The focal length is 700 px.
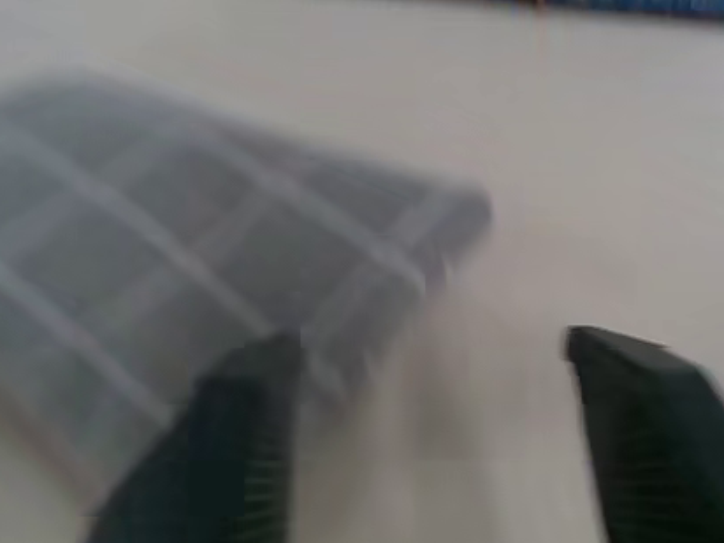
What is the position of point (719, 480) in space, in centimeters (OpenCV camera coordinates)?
(3.3, 1.9, 6.1)

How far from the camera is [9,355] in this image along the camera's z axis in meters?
0.167

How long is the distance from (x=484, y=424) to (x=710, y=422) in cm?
10.6

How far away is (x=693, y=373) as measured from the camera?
77mm

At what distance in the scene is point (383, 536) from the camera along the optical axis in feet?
0.474

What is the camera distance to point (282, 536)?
7.4 centimetres

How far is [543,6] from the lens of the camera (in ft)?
1.664

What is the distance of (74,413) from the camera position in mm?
152

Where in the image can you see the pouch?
[115,248]

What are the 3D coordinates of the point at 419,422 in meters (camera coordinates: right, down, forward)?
(0.014, 0.038, 0.171)

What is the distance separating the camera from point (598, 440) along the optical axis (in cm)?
8.6

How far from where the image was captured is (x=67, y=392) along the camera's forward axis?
0.157 metres
